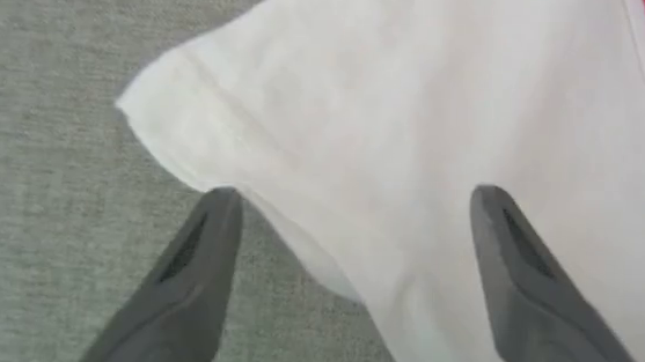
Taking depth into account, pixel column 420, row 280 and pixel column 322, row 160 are 3.1 cm apart.
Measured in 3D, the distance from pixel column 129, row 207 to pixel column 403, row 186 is 5.7 cm.
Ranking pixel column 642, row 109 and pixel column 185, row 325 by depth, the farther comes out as pixel column 642, row 109.
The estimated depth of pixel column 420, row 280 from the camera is 11.5 cm.
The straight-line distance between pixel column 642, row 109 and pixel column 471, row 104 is 4.1 cm.
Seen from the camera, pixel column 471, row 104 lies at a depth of 12.3 cm.
